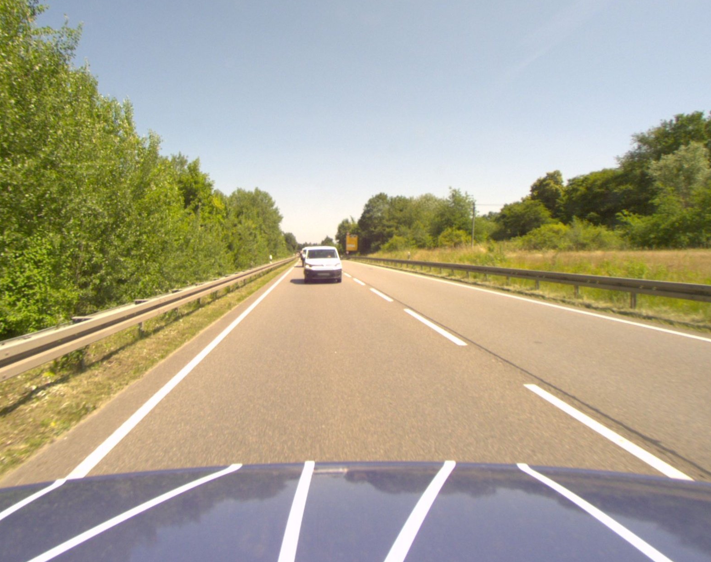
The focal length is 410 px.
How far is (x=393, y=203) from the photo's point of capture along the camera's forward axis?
76.1m

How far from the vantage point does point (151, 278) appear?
12214 millimetres

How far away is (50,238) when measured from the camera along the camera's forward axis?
8.66 metres

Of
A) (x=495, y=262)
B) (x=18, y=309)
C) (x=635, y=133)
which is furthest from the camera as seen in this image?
(x=635, y=133)

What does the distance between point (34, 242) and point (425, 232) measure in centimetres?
6092

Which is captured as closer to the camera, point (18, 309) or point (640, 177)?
point (18, 309)

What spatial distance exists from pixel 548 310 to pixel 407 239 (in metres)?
47.5

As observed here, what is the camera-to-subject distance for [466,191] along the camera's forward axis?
5863 cm

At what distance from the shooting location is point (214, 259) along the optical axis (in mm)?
21600

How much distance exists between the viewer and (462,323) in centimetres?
931

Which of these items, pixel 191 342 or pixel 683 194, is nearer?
pixel 191 342

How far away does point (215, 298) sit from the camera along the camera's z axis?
1282 cm

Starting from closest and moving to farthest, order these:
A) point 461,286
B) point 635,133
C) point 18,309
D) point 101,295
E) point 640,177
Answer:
point 18,309
point 101,295
point 461,286
point 640,177
point 635,133

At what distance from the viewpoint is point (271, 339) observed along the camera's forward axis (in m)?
7.88

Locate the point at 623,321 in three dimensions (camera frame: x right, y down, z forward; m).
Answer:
(5.53, 0.81, 9.52)

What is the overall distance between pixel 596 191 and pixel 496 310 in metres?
65.6

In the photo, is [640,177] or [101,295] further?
[640,177]

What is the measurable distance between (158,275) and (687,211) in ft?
140

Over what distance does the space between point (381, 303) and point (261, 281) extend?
35.0ft

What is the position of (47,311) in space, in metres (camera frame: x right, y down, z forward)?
(-5.65, 0.57, 7.01)

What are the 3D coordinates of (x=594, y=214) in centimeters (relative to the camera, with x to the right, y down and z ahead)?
(3285, -952, 6200)

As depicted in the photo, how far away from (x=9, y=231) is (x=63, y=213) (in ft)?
7.74

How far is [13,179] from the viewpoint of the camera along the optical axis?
5489mm
